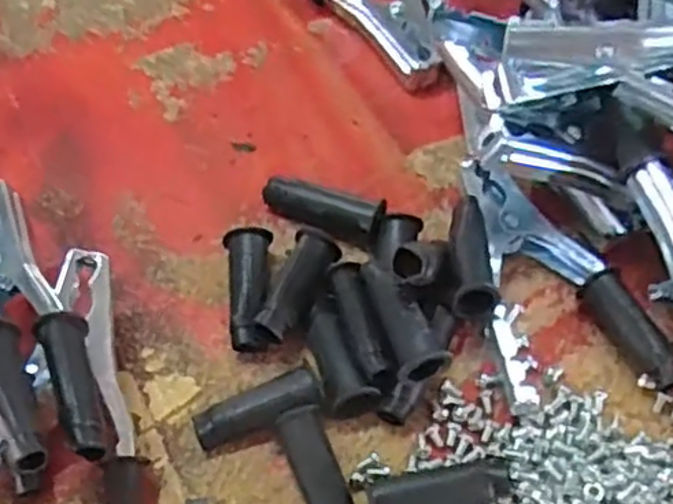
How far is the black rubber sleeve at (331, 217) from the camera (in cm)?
41.5
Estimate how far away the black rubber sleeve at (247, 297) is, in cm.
39.7
